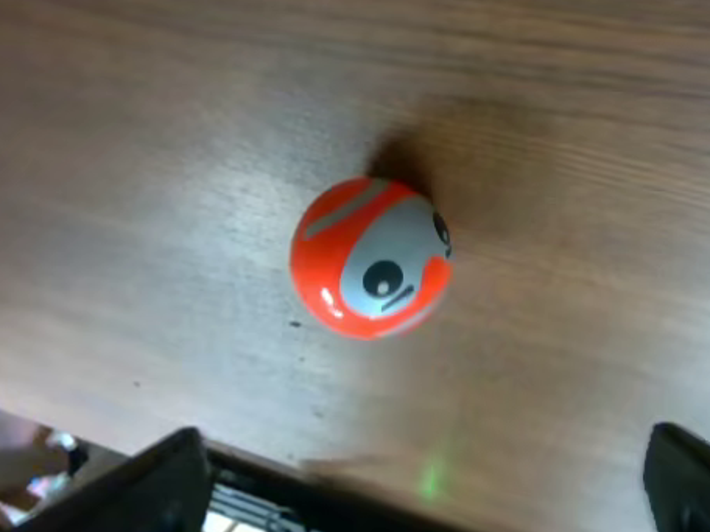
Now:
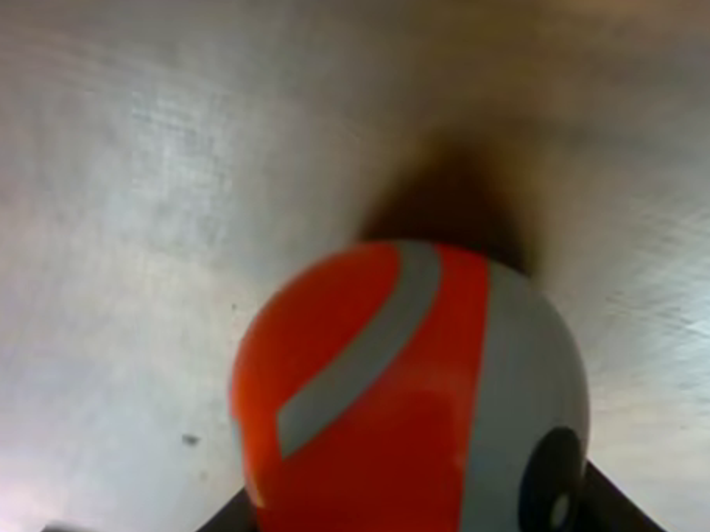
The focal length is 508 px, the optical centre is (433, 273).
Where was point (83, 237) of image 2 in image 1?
[259, 171]
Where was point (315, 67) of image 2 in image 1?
[372, 72]
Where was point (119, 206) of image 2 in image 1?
[279, 150]
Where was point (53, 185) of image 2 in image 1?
[249, 142]
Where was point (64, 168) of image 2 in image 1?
[256, 133]
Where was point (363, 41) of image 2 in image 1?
[391, 59]
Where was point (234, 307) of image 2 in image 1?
hidden
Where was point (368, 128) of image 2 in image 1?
[395, 98]
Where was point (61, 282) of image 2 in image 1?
[242, 201]
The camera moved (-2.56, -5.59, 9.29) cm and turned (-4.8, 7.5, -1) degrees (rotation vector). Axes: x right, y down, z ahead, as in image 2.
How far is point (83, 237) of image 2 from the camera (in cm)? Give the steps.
Match in image 1: (259, 171)
Lens distortion: small
Without the rotation = (259, 171) rotated by (4.8, -7.5, 1) degrees = (178, 115)
Disparity in y = 115 - 237 = -122 px
Pixels from centre = 115 - 273 = -158 px
Depth = (focal length * move down - pixels from centre * move ahead) / disparity = (508 * (-5.59) - (-158) * 9.29) / (-122) = (-2839.72 - (-1467.82)) / (-122) = -1371.9 / (-122) = 11.2 cm
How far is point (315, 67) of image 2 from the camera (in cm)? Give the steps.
Match in image 1: (372, 72)
Lens distortion: small
Without the rotation = (372, 72) rotated by (4.8, -7.5, 1) degrees = (303, 13)
Disparity in y = 13 - 67 = -54 px
Pixels from centre = 13 - 273 = -260 px
Depth = (focal length * move down - pixels from centre * move ahead) / disparity = (508 * (-5.59) - (-260) * 9.29) / (-54) = (-2839.72 - (-2415.4)) / (-54) = -424.32 / (-54) = 7.9 cm
